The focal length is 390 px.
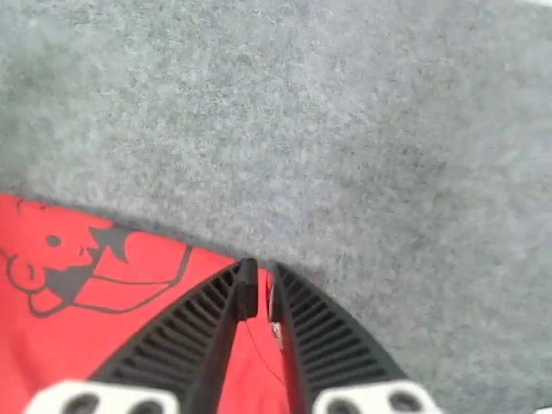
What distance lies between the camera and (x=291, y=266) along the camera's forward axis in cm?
27.4

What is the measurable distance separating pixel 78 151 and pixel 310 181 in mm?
160

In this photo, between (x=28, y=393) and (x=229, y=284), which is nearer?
(x=229, y=284)

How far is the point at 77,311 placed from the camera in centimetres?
25.0

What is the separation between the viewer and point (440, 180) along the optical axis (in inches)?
11.49

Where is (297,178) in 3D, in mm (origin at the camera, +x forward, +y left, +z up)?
(279, -10, 20)

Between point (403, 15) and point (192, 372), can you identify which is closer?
point (192, 372)

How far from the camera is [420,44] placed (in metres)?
0.30

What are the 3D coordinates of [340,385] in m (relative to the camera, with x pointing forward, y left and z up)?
(0.080, -0.011, -0.037)

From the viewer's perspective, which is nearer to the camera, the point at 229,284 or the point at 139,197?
the point at 229,284

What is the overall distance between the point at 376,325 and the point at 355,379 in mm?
207

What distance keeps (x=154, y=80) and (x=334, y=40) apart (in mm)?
134

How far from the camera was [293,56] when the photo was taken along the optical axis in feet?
0.94

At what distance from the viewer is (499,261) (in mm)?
293

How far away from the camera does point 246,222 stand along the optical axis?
0.896ft

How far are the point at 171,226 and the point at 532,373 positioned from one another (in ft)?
0.93

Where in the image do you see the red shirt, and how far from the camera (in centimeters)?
(103, 346), 24.8 centimeters

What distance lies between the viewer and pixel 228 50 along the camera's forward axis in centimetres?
28.1
